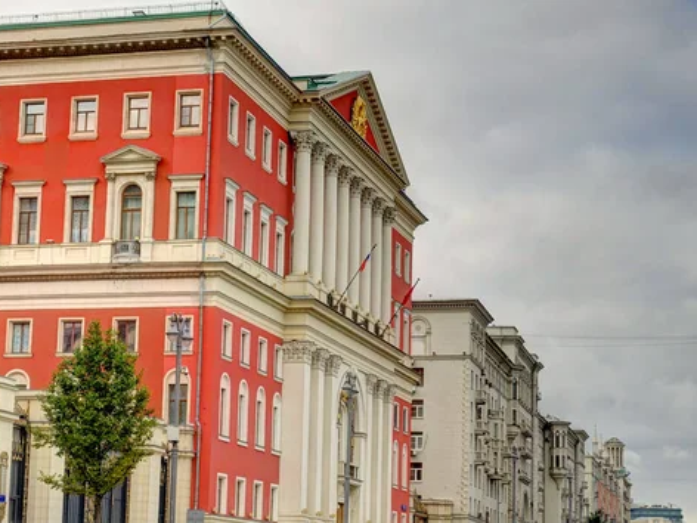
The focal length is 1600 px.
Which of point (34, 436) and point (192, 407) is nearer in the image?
point (34, 436)

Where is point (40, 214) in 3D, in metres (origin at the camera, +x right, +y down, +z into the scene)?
(-15.29, -2.31, 79.57)

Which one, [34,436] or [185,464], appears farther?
[185,464]

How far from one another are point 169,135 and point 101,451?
22.0 metres

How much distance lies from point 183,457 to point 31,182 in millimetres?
16154

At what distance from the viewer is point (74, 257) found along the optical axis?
78426 millimetres

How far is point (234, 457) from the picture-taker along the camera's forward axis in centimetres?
7892

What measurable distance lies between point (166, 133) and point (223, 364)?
11632 millimetres

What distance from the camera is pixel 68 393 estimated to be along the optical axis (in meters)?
61.2

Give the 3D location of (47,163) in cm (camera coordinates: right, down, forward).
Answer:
(-1498, -489, 7988)

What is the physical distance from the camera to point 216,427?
76.6 m

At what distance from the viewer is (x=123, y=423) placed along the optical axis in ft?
200

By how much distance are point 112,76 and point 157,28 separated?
3218 millimetres

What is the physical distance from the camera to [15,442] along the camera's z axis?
62610 mm

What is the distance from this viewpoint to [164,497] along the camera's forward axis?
234 feet

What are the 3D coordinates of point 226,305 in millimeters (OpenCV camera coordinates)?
(-5926, 2118, 77864)

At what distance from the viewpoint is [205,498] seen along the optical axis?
75308 mm

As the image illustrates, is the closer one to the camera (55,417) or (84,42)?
(55,417)

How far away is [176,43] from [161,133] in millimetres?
4478

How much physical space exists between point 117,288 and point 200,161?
7.34 metres

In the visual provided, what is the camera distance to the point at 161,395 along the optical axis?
248 feet
